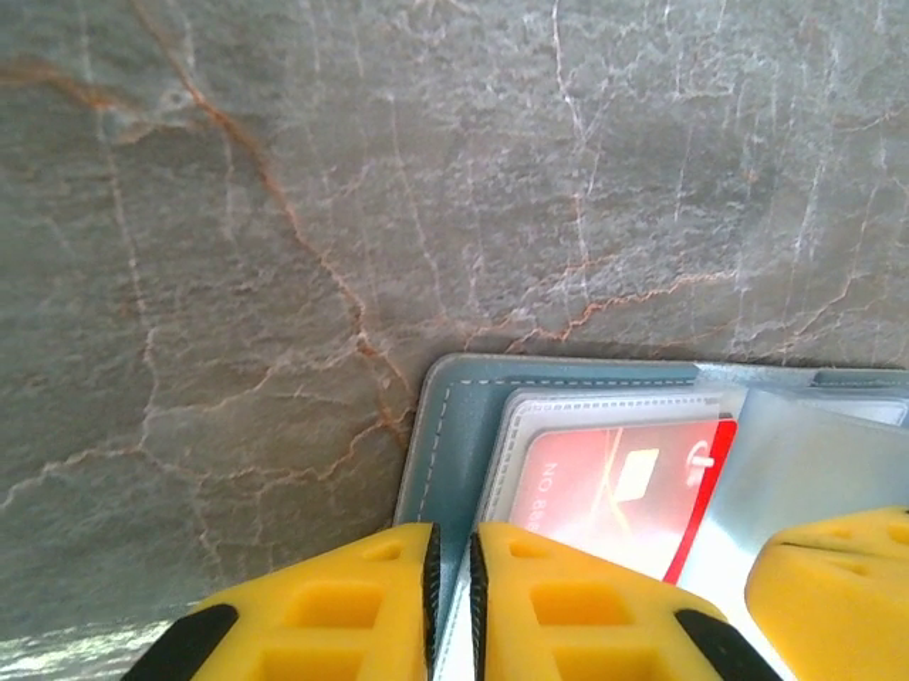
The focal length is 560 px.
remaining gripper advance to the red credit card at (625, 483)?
~0.6 inches
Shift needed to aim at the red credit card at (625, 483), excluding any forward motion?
1.3 inches right / 0.1 inches up
